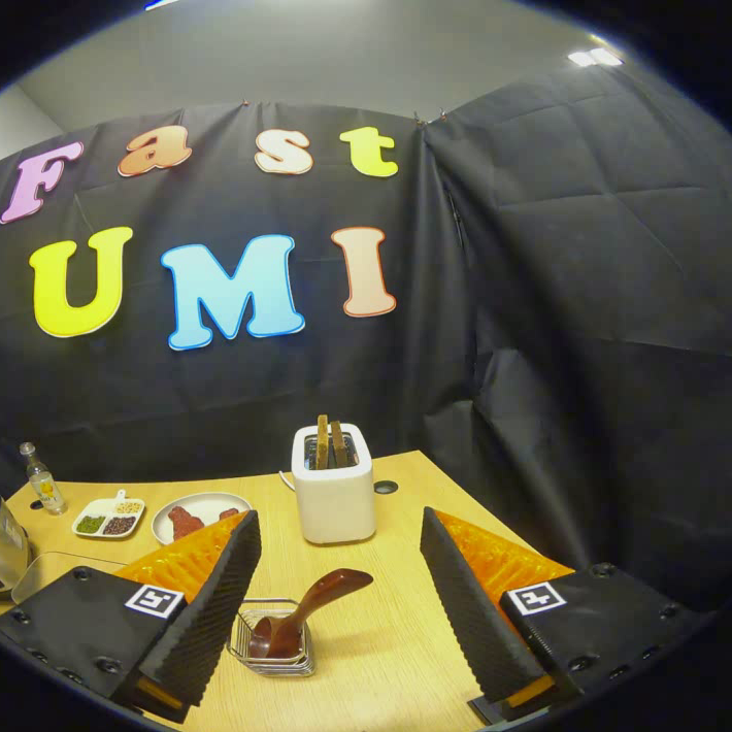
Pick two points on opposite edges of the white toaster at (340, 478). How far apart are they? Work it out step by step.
Physical size ≈ 11.5 cm
Opposite edges: (293, 483), (373, 475)
Size in the image = √((373 − 293)² + (483 − 475)²) = 80 px
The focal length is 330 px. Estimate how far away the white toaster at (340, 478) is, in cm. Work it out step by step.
Depth = focal length × physical size ÷ size in the image = 330 × 11.5 ÷ 80 = 47.4 cm
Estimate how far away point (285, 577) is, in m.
0.402
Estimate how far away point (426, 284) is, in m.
0.909
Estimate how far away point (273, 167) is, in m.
0.816
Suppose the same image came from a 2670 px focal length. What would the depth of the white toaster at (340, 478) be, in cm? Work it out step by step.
Depth = focal length × physical size ÷ size in the image = 2670 × 11.5 ÷ 80 = 383.8 cm
